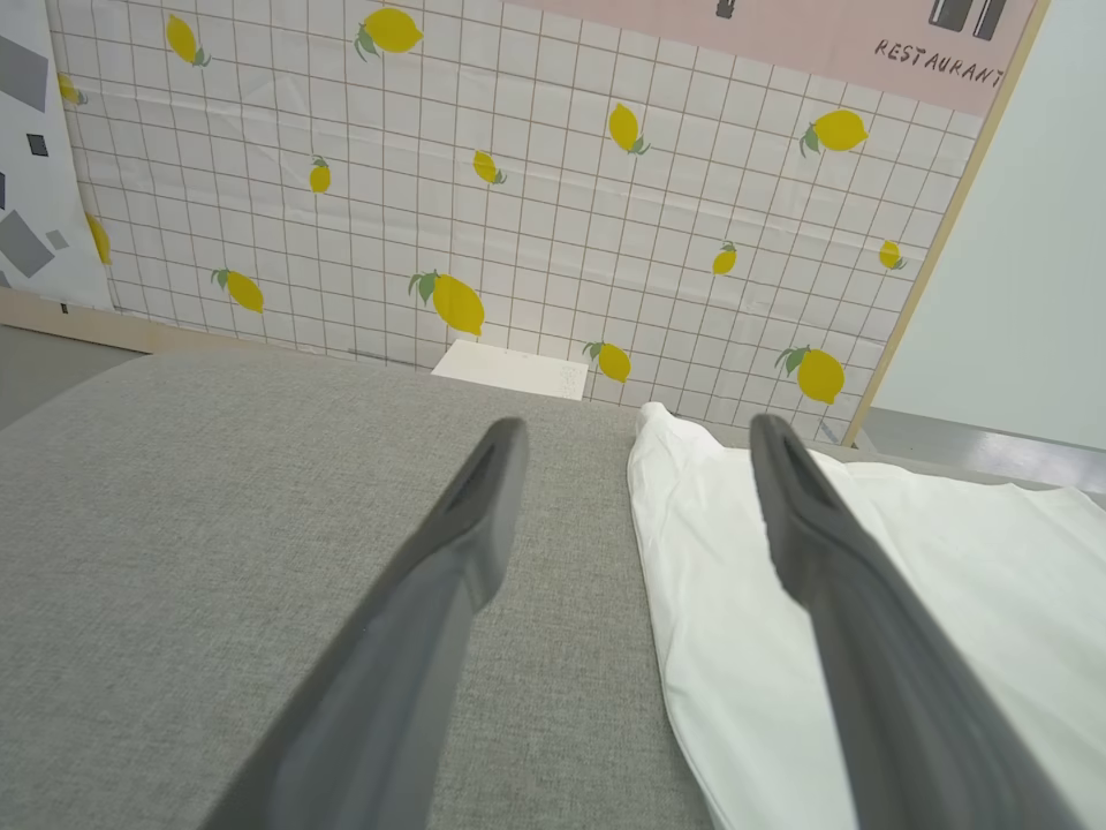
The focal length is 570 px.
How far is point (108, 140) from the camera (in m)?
0.758
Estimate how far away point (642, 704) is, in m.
0.207
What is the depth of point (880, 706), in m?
0.062
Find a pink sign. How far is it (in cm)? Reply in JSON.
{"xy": [926, 50], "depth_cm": 66.9}
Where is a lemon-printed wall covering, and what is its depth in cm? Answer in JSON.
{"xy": [620, 200], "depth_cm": 77.4}
